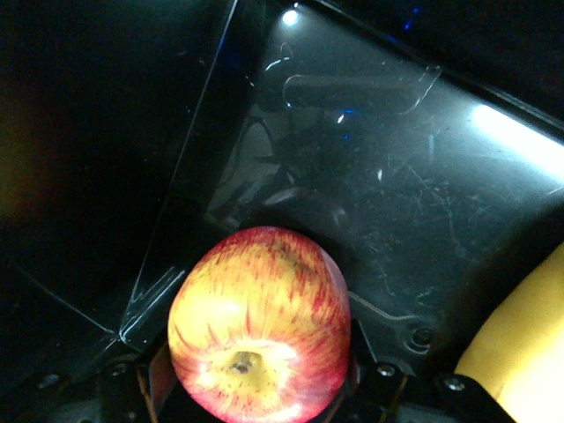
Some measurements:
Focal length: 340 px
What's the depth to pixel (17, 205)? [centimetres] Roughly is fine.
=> Roughly 9 cm from the viewpoint.
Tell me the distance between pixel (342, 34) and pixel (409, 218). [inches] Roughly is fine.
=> Best guess: 3 in.
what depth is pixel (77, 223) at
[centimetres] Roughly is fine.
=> It's 12 cm away.
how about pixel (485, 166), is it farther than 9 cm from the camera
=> Yes
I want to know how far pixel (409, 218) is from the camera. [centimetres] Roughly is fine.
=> Pixel (409, 218) sits about 16 cm away.
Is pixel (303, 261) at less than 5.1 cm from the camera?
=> No
